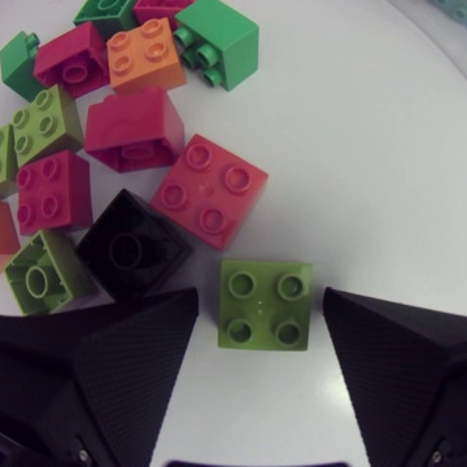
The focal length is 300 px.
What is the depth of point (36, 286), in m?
0.10
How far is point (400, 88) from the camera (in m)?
0.13
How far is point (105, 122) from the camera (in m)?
0.09
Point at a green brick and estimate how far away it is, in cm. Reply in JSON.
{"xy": [266, 302], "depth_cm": 9.7}
